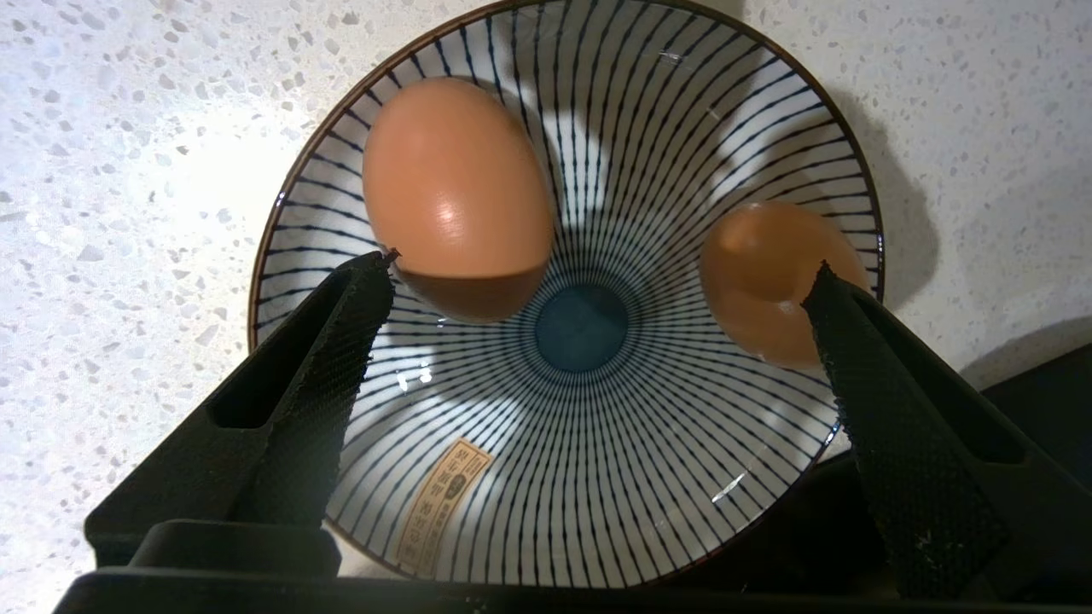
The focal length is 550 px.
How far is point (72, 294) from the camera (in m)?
0.15
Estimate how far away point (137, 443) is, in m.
0.17
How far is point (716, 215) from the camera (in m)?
0.18
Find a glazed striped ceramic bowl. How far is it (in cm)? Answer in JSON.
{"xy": [635, 436], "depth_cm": 18.8}
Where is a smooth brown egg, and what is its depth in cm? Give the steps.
Pixel: (775, 233)
Edge pixels: (736, 343), (816, 214)
Apparent size = sqrt((816 - 736)^2 + (343 - 214)^2) = 152 px
Physical size: about 4.1 cm
Depth = focal length * physical size / apparent size = 550 * 4.1 / 152 = 14.8 cm
